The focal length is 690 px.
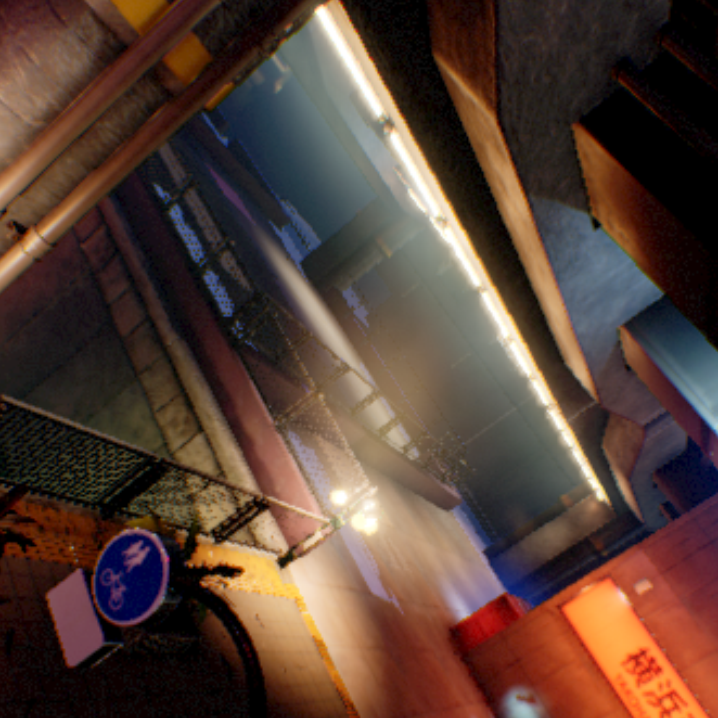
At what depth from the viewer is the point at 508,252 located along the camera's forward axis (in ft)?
39.7

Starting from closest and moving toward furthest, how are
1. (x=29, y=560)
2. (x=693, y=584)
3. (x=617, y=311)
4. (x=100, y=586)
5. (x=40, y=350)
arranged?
(x=100, y=586), (x=29, y=560), (x=617, y=311), (x=693, y=584), (x=40, y=350)

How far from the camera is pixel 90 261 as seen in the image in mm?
19133

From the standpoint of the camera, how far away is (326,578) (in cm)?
1432

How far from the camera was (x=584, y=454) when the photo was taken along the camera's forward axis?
22105 millimetres

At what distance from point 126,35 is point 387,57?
10.7ft

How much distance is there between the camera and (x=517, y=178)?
28.0ft

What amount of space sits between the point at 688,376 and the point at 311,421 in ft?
37.4

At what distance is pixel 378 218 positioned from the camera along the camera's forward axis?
43.6 m

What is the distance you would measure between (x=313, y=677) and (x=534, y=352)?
8282mm

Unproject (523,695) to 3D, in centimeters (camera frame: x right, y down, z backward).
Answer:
(454, 926, -1772)

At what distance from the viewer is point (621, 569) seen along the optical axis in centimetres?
1800

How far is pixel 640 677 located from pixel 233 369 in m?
12.8

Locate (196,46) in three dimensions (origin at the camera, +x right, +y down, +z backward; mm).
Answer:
(-1340, -2508, -6284)

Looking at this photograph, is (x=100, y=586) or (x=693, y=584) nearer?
(x=100, y=586)

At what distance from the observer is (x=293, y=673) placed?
413 inches

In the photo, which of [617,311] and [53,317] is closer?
[617,311]

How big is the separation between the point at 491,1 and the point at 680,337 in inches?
299

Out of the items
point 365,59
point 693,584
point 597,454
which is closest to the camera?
point 365,59

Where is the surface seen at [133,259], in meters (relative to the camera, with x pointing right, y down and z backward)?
(-5.65, -2.33, -18.16)

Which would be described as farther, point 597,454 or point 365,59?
point 597,454

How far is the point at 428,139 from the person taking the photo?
9.48m

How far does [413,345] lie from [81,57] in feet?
154
